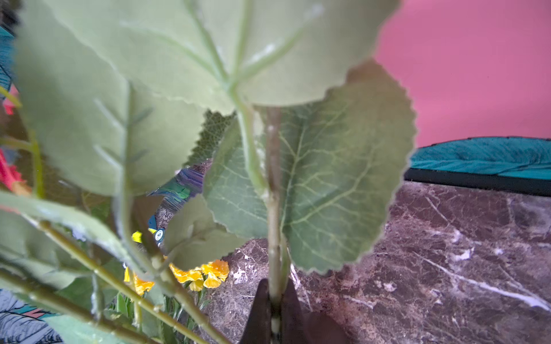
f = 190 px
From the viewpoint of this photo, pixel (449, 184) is 324 millimeters away.
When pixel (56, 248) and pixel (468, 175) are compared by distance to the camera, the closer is pixel (56, 248).
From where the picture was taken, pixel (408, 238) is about 305 millimeters away.
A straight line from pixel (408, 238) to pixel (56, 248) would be 385 millimeters long.
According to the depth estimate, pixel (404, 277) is 287 millimeters from the camera.
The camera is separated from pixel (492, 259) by 259 millimeters.
